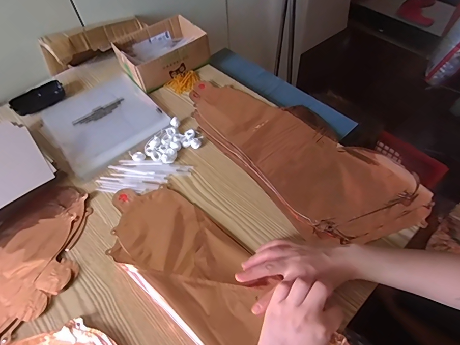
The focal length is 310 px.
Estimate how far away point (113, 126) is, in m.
0.62
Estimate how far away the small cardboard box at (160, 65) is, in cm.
70.1
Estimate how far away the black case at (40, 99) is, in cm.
66.6
